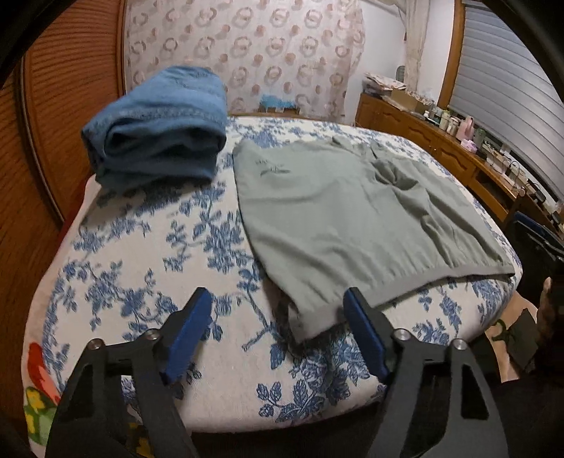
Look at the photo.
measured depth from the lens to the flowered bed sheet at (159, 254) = 15.4 cm
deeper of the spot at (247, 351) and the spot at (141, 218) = The spot at (141, 218)
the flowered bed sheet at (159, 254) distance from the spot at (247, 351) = 10.0 cm
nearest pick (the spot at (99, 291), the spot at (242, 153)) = The spot at (99, 291)
